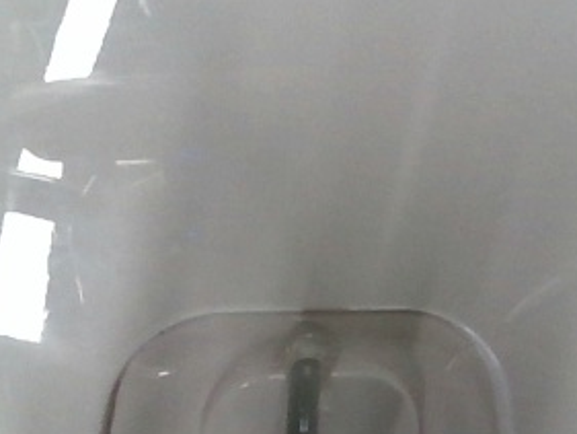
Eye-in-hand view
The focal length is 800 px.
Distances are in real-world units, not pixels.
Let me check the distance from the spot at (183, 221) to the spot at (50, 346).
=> A straight line from the spot at (183, 221) to the spot at (50, 346) would be 4.0 centimeters long.
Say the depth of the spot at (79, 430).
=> The spot at (79, 430) is at a depth of 17.8 centimeters.
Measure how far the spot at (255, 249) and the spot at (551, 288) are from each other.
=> The distance separating the spot at (255, 249) and the spot at (551, 288) is roughly 6.8 centimeters.
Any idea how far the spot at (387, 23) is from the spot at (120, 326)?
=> As the crow flies, the spot at (387, 23) to the spot at (120, 326) is 8.6 centimeters.
